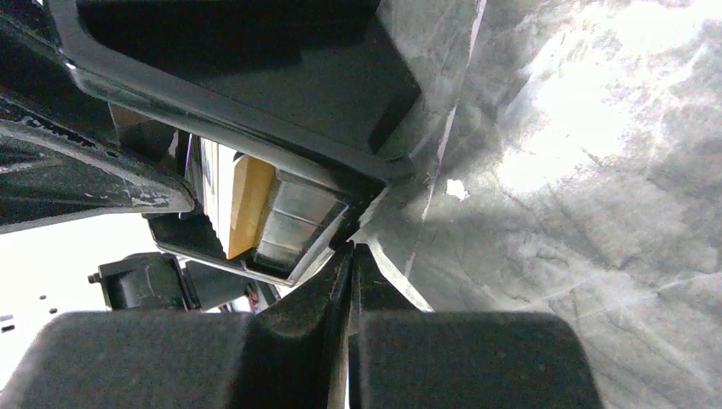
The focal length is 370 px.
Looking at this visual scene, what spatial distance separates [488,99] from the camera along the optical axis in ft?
0.287

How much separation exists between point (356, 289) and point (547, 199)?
0.167 feet

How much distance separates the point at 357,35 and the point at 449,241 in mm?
67

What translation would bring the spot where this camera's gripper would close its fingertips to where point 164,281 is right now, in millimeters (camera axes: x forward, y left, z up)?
(232, 205, -63)

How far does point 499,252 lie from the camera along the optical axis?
9.9 cm

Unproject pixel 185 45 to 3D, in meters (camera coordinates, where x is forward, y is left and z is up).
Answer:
(0.080, 0.040, 0.034)

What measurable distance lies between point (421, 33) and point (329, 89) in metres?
0.030

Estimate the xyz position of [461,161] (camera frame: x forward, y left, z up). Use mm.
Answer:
(101, -26, 11)

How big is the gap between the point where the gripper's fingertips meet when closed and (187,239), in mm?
75

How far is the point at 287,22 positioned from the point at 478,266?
8.5 cm

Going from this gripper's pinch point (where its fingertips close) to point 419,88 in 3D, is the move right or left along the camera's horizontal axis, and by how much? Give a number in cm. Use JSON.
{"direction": "right", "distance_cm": 2.1}

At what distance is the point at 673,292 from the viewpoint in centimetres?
6.6

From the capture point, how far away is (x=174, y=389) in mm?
29

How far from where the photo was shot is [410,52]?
0.345 ft

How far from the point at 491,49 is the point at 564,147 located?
0.027 m

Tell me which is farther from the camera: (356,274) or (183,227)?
(183,227)

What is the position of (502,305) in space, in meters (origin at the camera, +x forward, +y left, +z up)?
(0.104, -0.038, -0.029)

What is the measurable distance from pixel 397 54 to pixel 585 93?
0.056m

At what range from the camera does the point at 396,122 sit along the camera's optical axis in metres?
0.108

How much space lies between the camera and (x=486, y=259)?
104 millimetres

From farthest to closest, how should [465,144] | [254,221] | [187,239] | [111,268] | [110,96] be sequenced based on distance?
[111,268] → [187,239] → [254,221] → [465,144] → [110,96]

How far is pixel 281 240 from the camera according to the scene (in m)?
0.133

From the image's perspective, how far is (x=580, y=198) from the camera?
76 mm

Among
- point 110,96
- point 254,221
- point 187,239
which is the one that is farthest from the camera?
point 187,239

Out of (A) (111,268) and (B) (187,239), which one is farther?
(A) (111,268)

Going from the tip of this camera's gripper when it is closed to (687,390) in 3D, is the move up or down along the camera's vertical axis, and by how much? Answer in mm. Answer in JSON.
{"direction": "down", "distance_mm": 17}

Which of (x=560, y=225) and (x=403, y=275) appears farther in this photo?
(x=403, y=275)
